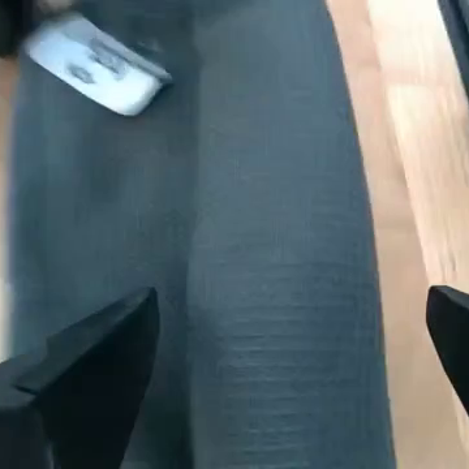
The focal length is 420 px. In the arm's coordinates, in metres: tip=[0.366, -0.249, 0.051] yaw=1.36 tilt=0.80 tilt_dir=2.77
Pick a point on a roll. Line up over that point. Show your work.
Roll: at (275, 261)
Spot straight below the gripper: (280, 324)
Error right in the image ≈ -0.001 m
Error up in the image ≈ 0.019 m
Image right, in the arm's axes = (cos(yaw), sin(yaw)) = (cos(1.36), sin(1.36)) = (0.209, 0.978)
Image up, in the arm's axes = (-sin(yaw), cos(yaw)) = (-0.978, 0.209)
Move = error right · image right + error up · image up = -0.001 · (0.209, 0.978) + 0.019 · (-0.978, 0.209) = (-0.019, 0.003) m
Target = tip + move = (0.366, -0.249) + (-0.019, 0.003) = (0.347, -0.246) m
Distance to move = √((-0.019)² + 0.003²) = 0.019 m
Lined up to begin with (within 0.02 m)? 0.019 < 0.02, so yes
